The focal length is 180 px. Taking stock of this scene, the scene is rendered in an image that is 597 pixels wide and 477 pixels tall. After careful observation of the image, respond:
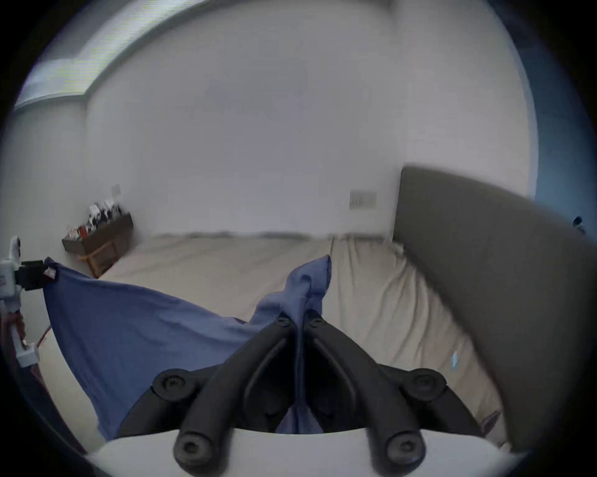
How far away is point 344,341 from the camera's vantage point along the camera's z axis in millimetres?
73

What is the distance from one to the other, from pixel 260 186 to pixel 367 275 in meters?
0.82

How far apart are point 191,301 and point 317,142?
106.0 centimetres

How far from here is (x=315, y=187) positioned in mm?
1074

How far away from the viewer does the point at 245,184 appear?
108.0 centimetres

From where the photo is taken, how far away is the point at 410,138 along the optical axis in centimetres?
87.5

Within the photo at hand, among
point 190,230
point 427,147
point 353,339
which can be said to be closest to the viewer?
point 353,339

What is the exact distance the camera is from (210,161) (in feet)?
3.32

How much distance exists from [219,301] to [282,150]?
0.89 metres

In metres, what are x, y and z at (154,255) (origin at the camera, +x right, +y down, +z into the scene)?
(-0.985, 0.112, 0.948)

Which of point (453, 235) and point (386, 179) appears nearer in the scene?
point (453, 235)

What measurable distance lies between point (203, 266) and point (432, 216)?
1188 millimetres

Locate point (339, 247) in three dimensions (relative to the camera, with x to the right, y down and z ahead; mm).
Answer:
(243, 50, 1040)

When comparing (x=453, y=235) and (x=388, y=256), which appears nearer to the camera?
(x=453, y=235)

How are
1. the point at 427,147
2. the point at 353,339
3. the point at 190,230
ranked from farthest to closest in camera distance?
1. the point at 190,230
2. the point at 427,147
3. the point at 353,339

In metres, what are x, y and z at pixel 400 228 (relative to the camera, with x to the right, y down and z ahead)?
(0.655, -0.068, 1.018)

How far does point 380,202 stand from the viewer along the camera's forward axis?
1089mm

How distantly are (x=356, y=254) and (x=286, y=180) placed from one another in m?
0.61

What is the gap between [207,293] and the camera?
0.68 m

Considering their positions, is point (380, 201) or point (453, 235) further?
point (380, 201)

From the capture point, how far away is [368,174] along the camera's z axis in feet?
3.33

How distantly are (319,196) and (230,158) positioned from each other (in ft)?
2.03

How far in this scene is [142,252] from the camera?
97.2cm
